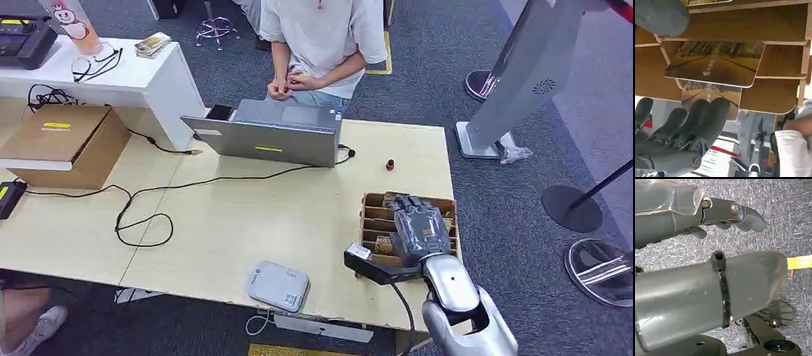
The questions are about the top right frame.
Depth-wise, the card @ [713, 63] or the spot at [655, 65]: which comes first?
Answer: the card @ [713, 63]
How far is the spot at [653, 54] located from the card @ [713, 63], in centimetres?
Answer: 11.2 centimetres
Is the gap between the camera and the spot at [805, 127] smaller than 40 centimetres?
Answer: nope
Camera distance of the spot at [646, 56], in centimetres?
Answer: 21.8 centimetres
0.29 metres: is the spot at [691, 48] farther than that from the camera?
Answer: nope
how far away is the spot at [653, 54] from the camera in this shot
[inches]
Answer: 8.5 inches
